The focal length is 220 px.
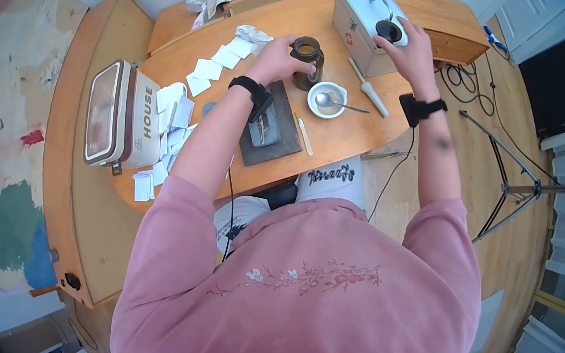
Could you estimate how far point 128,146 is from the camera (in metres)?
0.449

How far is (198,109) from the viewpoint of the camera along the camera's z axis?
587 millimetres

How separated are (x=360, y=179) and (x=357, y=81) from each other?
0.294 m

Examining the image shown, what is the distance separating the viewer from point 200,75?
0.581 meters

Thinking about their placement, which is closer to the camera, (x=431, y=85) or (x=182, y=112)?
(x=431, y=85)

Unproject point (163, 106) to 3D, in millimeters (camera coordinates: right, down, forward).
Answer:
(-354, -206, 556)

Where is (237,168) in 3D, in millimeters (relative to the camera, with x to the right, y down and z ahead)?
(-117, -21, 564)

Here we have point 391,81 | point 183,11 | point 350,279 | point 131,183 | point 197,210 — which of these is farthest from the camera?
point 183,11

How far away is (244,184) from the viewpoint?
56.6 centimetres

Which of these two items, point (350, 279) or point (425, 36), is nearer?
point (350, 279)

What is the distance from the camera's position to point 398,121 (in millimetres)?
524

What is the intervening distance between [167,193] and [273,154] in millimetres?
288

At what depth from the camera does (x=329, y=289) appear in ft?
0.808

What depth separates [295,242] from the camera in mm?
403

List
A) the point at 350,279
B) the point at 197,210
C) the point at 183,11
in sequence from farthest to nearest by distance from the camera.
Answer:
the point at 183,11 > the point at 197,210 > the point at 350,279

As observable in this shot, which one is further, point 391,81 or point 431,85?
point 391,81

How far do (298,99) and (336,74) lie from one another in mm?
136

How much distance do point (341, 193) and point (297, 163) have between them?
6.59 inches

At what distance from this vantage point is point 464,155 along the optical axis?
103.4cm

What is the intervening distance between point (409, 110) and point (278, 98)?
1.029 ft

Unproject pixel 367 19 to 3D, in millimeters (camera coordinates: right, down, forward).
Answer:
(203, -375, 394)

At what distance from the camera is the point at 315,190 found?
0.644 metres

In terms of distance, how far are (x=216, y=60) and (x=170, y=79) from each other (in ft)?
0.562
